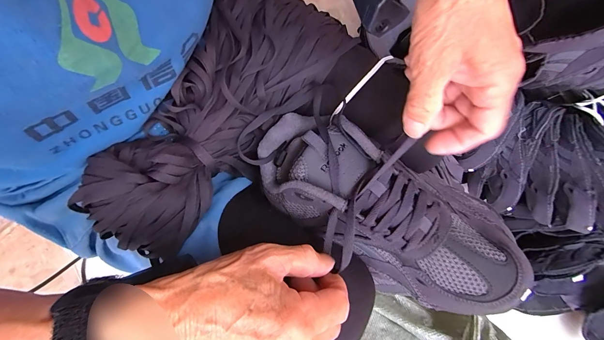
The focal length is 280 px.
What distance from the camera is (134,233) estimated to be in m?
0.233

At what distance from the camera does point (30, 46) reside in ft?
0.482

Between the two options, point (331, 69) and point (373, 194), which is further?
point (331, 69)

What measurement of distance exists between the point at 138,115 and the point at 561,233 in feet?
2.602

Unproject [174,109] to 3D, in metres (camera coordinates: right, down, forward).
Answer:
(-0.118, -0.056, 0.256)

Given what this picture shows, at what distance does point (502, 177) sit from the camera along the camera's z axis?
57.5 centimetres

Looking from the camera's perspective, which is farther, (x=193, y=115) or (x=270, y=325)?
(x=193, y=115)

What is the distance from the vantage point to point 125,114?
23.1 cm

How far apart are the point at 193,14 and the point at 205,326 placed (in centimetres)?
24.5

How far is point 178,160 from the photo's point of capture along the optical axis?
0.763 feet

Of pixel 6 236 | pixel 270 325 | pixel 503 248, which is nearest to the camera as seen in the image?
pixel 270 325

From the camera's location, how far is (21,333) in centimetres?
14.3

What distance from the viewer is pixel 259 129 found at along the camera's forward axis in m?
0.287

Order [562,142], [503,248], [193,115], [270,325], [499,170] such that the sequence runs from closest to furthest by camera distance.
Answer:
[270,325] < [503,248] < [193,115] < [562,142] < [499,170]

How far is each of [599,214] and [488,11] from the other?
22.45 inches

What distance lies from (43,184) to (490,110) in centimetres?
38.3

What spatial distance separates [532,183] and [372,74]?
0.482 metres

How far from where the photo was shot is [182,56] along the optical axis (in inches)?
9.40

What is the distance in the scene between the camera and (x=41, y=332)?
5.65 inches

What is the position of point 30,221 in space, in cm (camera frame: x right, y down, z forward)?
(-26.9, 5.1, 27.2)

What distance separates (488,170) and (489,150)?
0.044 meters

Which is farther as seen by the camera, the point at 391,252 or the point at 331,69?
the point at 331,69

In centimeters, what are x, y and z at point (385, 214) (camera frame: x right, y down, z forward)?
(6.7, 3.6, 22.2)
